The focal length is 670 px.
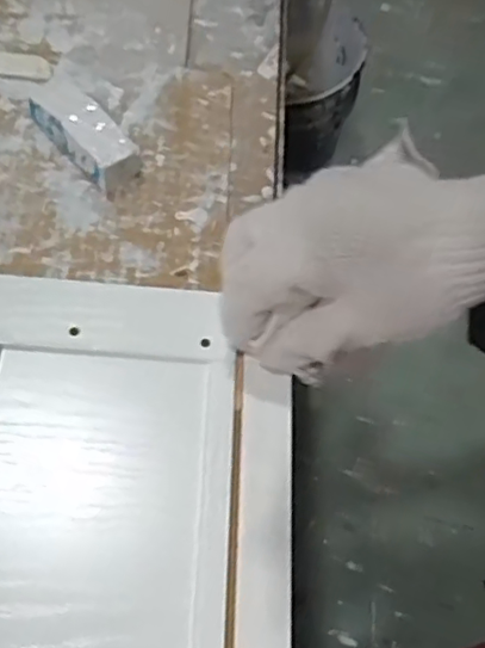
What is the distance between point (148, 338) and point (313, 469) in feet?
2.879

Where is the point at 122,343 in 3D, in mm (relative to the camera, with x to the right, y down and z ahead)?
(-58, 11, 324)

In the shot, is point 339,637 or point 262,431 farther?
point 339,637

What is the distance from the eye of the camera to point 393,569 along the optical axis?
3.543ft

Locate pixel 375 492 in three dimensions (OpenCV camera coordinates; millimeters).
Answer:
(227, 295, 1150)

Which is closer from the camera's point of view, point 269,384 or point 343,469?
point 269,384

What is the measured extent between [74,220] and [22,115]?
0.284ft

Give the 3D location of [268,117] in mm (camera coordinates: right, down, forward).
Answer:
(14, -118, 439)

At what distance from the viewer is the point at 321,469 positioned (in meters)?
1.154

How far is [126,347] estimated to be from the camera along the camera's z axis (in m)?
0.323

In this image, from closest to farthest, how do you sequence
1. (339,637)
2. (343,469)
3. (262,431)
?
(262,431) → (339,637) → (343,469)

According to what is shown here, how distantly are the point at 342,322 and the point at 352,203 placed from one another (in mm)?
46

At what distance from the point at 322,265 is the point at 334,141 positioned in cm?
99.8

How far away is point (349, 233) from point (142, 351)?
0.112m

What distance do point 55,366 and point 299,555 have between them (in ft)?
2.797

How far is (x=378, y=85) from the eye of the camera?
171.3cm

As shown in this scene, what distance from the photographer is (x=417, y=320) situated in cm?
28.5

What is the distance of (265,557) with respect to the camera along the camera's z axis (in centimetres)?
27.4

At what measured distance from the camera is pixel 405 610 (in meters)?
1.042

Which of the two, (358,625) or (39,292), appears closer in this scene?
(39,292)

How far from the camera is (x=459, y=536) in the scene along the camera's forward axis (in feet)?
3.666

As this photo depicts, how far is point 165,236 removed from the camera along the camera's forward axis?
0.377m

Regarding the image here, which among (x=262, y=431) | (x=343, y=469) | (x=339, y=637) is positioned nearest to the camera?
(x=262, y=431)
